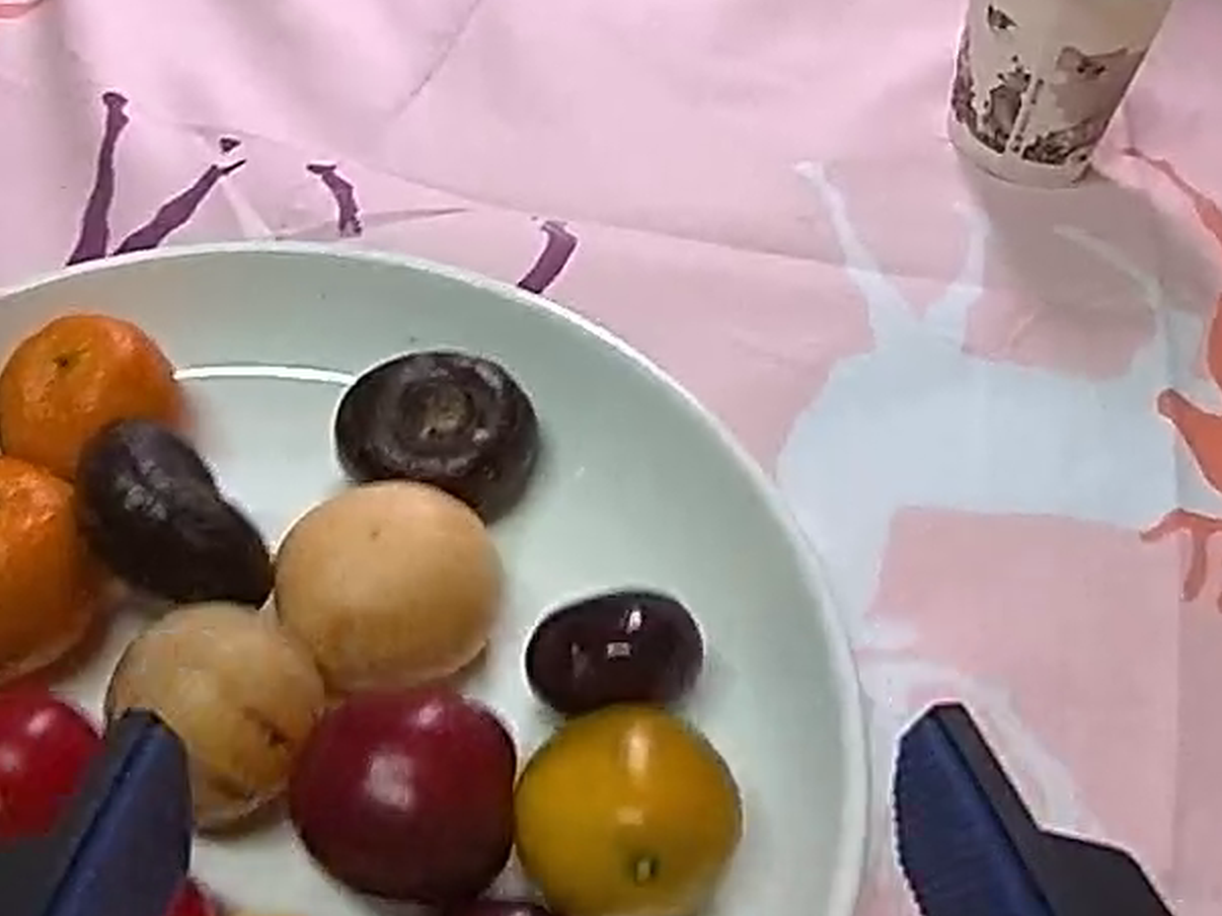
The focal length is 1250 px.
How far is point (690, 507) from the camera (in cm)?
25.9
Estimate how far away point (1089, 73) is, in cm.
35.2
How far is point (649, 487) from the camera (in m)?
0.266
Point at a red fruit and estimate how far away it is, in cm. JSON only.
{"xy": [21, 754], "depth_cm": 19.5}
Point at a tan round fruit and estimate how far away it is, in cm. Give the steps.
Pixel: (382, 572)
Edges: (277, 596), (498, 572)
Apparent size = √((498 - 277)² + (596 - 572)²) = 222 px
Real size ≈ 4.3 cm
Distance = focal length × real size / apparent size = 1250 × 4.3 / 222 = 24.2 cm
